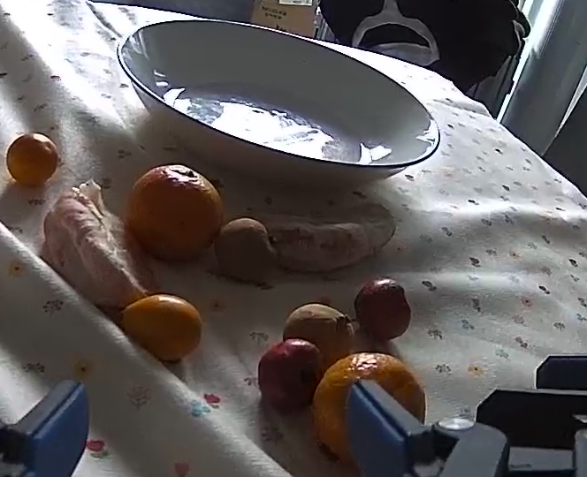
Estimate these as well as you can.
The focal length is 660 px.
what is distance of the spot at pixel (x=349, y=129) to the camera
Round it.
Depth: 18 inches.
Estimate how far from the lens the spot at pixel (x=393, y=310) is. Round it.
It's roughly 11 inches from the lens.
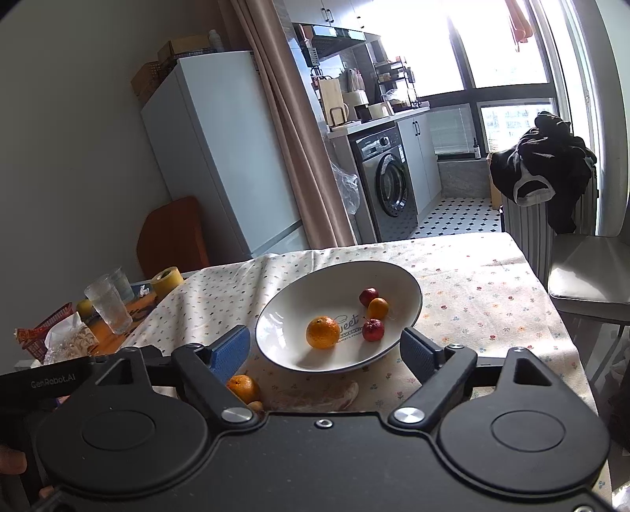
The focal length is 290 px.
what is distance of the spot at pixel (x=126, y=157) to the camera
Round it.
Depth: 45 inches.
Estimate how far from the lens the spot at pixel (x=282, y=71) is. Round it.
It's roughly 44 inches from the lens.
